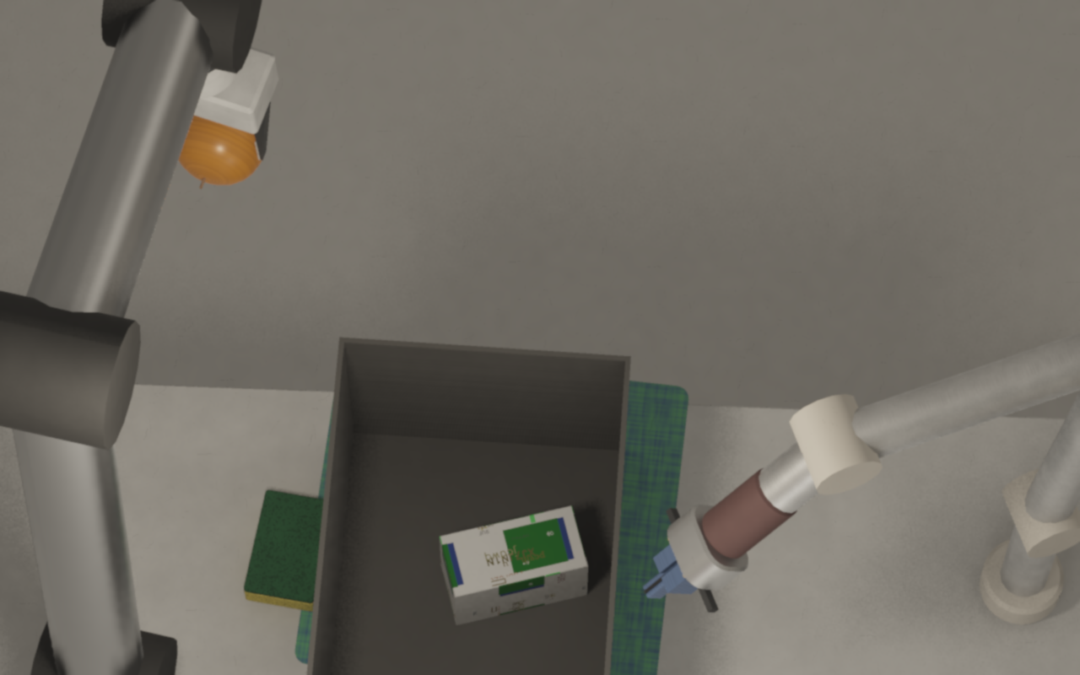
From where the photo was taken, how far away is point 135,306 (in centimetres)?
463.9

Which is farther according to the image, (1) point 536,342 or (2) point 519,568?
(1) point 536,342

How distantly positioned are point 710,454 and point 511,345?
0.81 metres

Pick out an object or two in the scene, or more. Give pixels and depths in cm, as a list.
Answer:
- box (514, 565): 370.5 cm

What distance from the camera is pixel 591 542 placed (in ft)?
12.46

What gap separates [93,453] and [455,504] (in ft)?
2.38

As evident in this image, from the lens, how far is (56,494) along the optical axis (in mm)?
3178

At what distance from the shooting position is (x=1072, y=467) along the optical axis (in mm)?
3461

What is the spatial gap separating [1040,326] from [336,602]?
118.4 centimetres

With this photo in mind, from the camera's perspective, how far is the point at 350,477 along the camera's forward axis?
3.82 metres

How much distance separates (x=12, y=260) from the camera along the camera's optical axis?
4661 millimetres

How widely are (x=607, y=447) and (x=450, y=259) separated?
87.2cm

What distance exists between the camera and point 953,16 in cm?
478.9

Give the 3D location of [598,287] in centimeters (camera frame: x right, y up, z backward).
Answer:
(6.7, 5.7, -465.1)

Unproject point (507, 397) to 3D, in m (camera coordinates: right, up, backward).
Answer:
(-0.030, -0.055, -3.734)

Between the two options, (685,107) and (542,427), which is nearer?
(542,427)

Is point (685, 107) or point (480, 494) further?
point (685, 107)

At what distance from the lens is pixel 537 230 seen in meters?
4.68
